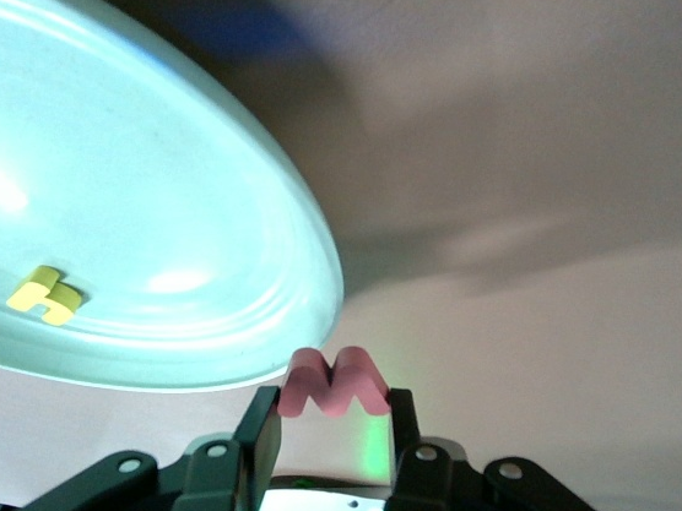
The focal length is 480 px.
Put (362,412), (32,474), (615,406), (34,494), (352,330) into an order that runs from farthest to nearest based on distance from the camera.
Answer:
(34,494) → (32,474) → (362,412) → (615,406) → (352,330)

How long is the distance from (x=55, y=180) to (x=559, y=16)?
0.149 meters

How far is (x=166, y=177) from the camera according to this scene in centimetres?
14.6

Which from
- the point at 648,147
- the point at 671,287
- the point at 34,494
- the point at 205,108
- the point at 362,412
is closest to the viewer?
the point at 205,108

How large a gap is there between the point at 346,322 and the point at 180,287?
0.072 meters

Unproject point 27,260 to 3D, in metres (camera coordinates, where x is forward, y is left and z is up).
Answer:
(0.190, 0.122, -0.002)

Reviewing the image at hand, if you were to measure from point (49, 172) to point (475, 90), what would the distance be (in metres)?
0.128

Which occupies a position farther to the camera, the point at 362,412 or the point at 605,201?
the point at 362,412

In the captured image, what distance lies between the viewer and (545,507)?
0.094 m

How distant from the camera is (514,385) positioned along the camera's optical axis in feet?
0.842

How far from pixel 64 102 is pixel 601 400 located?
286mm

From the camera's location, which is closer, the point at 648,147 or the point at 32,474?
the point at 648,147

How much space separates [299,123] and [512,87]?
0.056 m

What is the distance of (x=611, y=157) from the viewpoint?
12.8cm

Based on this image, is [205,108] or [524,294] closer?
[205,108]

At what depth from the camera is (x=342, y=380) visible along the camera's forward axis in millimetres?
141

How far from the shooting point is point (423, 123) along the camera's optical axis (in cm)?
12.5

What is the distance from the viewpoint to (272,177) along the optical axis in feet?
0.347

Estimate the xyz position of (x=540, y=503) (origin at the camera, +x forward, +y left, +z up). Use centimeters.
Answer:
(9.6, -4.1, -5.1)

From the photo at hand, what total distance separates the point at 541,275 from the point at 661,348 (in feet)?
0.289

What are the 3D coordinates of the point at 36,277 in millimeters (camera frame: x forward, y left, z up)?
(189, 118, -9)

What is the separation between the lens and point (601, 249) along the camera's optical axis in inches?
6.29

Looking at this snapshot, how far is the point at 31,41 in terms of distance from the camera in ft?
0.372
